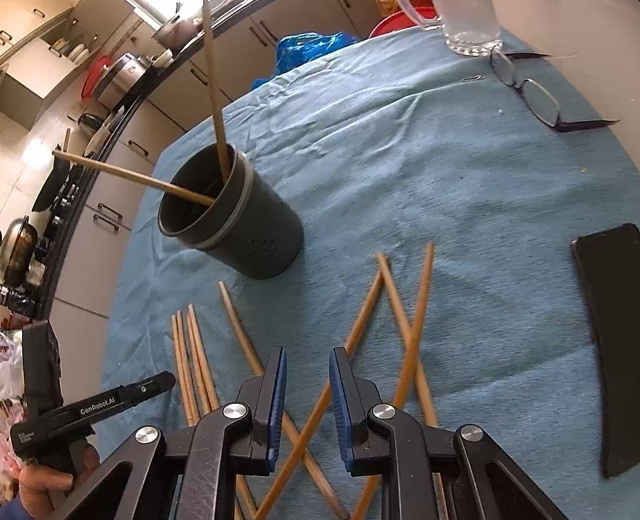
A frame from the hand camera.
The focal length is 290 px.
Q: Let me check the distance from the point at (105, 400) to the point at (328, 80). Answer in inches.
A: Approximately 17.9 in.
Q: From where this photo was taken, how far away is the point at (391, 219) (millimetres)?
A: Approximately 224 mm.
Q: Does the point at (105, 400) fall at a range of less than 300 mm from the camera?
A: Yes.
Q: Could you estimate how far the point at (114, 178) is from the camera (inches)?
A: Approximately 39.2 in.
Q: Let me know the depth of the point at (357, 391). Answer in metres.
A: Approximately 0.088 m.
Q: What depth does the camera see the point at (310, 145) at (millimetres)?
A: Approximately 307 mm.
